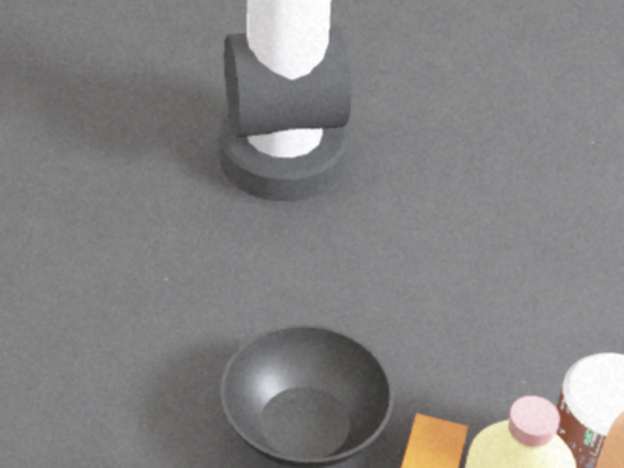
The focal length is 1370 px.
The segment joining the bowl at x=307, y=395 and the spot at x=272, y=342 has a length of 50 mm.
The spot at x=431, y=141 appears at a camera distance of 1298 mm.
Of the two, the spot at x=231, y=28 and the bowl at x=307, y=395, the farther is the spot at x=231, y=28.
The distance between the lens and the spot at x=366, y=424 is 1041 mm.
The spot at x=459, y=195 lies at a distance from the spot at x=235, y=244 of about 213 mm.
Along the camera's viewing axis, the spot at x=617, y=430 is 769 mm out.
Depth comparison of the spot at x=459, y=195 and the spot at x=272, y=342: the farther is the spot at x=459, y=195.
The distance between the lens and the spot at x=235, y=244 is 1190 mm.
